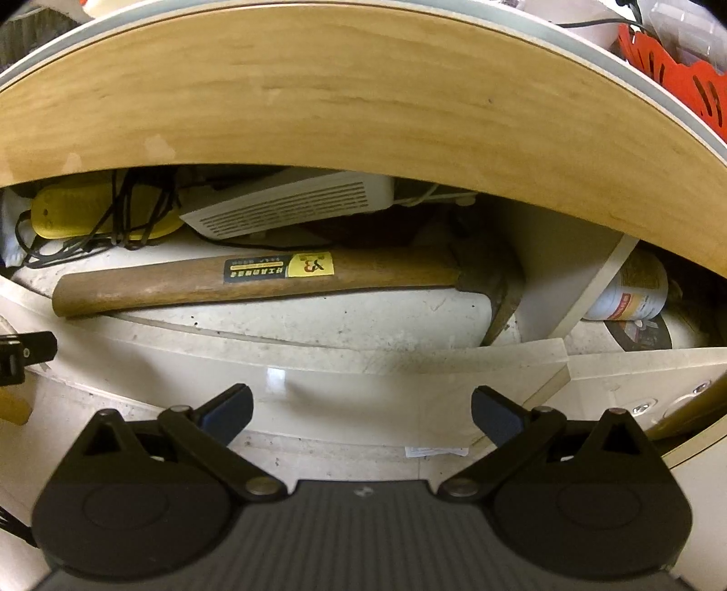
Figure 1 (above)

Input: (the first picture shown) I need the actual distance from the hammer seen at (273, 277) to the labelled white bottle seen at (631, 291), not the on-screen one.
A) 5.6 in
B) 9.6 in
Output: B
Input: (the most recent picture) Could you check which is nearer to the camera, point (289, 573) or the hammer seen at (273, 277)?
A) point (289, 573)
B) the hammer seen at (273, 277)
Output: A
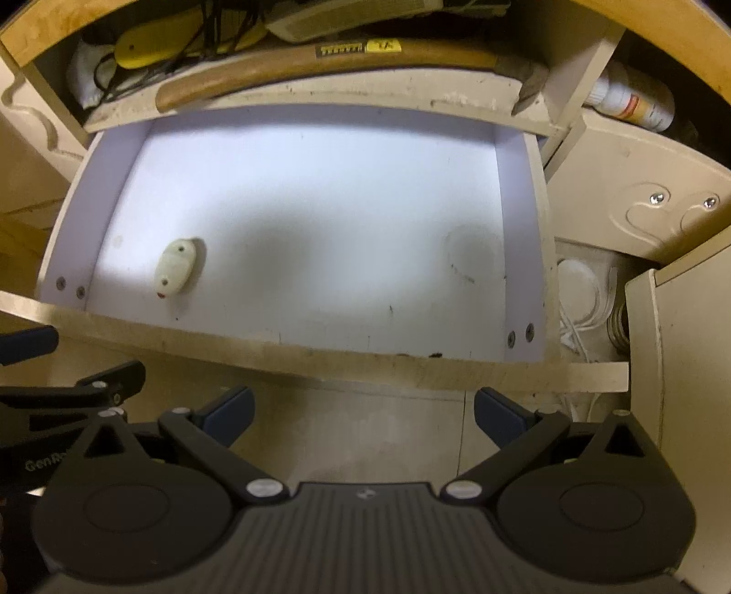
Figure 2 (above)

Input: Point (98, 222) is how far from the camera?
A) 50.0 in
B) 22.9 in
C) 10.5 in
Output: C
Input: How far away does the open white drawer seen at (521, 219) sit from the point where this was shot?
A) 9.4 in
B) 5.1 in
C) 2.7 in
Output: A
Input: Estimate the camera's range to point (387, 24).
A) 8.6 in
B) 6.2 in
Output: A
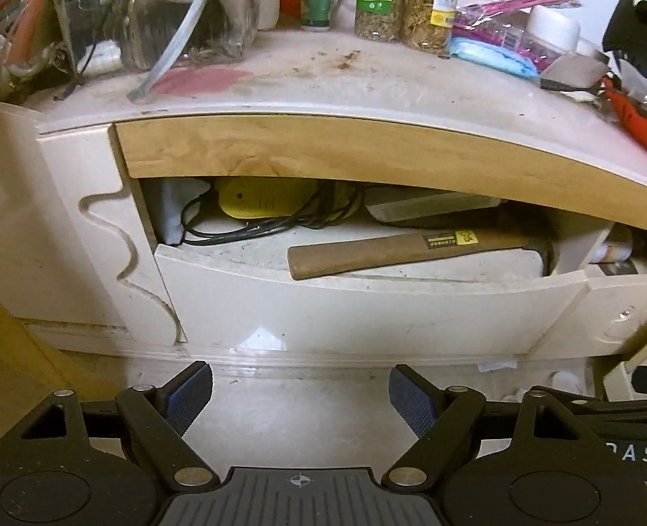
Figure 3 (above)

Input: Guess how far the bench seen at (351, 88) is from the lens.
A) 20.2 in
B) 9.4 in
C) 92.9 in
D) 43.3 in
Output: B
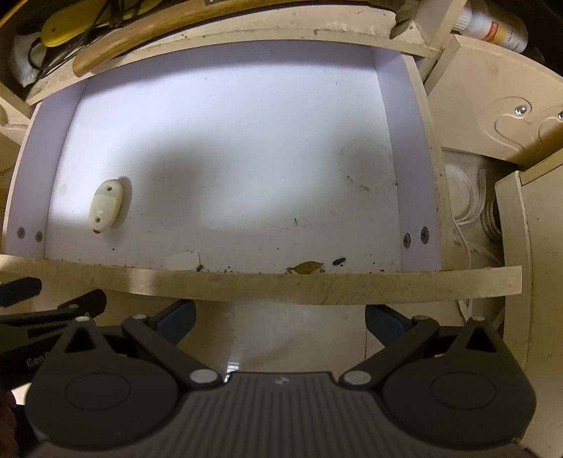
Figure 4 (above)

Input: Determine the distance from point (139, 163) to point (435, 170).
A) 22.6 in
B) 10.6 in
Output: B
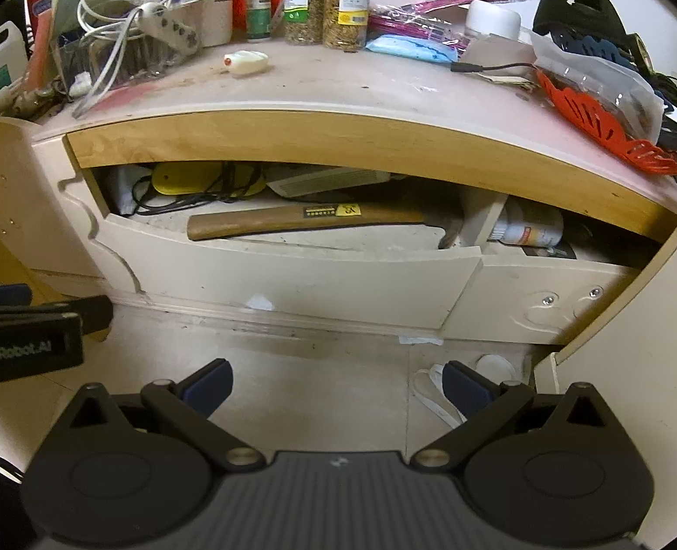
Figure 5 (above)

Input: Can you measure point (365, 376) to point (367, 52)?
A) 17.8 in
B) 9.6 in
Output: A
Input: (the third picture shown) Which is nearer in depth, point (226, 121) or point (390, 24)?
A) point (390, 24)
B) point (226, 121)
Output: B
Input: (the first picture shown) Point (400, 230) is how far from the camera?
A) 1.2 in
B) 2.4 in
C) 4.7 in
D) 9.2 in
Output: D
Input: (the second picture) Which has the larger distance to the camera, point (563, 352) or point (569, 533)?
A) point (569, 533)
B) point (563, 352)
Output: B
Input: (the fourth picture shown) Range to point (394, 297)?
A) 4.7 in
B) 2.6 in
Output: A
